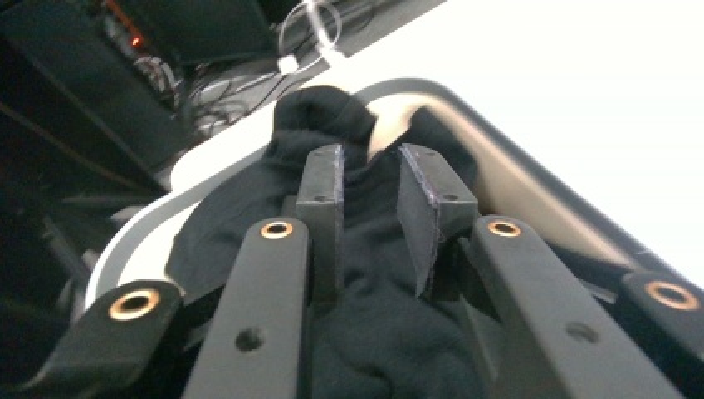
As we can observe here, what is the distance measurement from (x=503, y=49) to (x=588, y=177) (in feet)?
0.45

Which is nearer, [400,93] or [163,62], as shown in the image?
[400,93]

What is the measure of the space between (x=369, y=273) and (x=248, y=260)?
122mm

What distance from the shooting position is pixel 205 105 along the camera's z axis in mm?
1586

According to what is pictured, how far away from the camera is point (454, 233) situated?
0.280 ft

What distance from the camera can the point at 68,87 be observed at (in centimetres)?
102.8

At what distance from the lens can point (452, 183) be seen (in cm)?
9.4

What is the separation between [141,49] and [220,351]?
1776mm

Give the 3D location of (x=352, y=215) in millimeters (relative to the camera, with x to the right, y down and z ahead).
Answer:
(1, 9, 196)

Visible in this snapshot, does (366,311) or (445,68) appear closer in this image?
(366,311)

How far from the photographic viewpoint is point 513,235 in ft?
0.25

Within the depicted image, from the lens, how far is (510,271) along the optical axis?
6.3 centimetres

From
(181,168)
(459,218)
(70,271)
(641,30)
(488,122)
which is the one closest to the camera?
(459,218)

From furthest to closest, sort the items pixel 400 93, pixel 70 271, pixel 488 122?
1. pixel 70 271
2. pixel 400 93
3. pixel 488 122

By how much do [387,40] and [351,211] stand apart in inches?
10.12

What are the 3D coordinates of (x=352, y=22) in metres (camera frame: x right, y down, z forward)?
(0.010, -0.793, 1.609)

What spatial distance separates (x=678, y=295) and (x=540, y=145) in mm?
191

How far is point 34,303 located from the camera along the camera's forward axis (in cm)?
94.5

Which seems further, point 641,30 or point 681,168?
point 641,30

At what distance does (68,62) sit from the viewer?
3.371ft

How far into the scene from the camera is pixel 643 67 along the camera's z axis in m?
0.24

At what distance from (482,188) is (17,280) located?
1.20 m

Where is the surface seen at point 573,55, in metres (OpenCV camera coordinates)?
(0.168, -0.108, 0.269)
